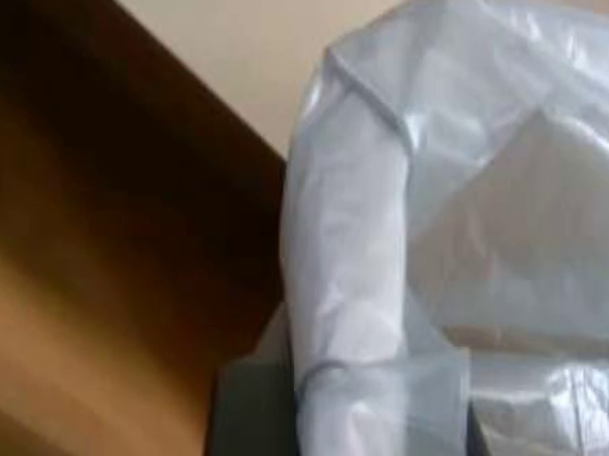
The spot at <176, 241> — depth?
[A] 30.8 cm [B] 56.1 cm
[B] 56.1 cm
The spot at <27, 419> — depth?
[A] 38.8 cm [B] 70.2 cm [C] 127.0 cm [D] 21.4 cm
[A] 38.8 cm
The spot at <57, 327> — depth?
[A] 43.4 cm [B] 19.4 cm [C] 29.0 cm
[A] 43.4 cm
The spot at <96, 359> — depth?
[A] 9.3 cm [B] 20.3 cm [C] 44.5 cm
[C] 44.5 cm
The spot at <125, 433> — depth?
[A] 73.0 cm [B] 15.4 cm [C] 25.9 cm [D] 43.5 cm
[D] 43.5 cm
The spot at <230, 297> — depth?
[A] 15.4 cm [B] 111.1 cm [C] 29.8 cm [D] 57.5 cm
[D] 57.5 cm
